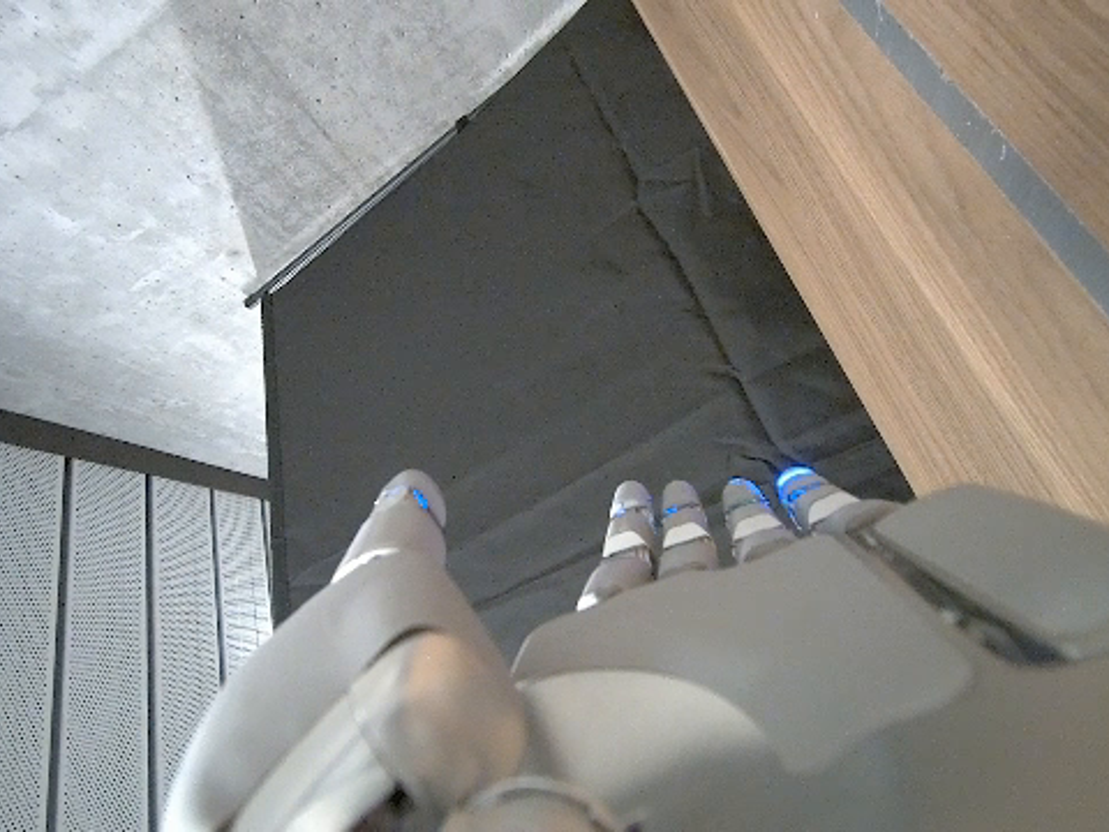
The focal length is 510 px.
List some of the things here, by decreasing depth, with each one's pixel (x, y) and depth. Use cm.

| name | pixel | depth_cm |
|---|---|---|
| perforated metal panel | [241, 555] | 166.6 |
| perforated metal panel | [185, 659] | 139.5 |
| perforated metal panel | [102, 740] | 115.9 |
| black fabric screen | [574, 299] | 71.0 |

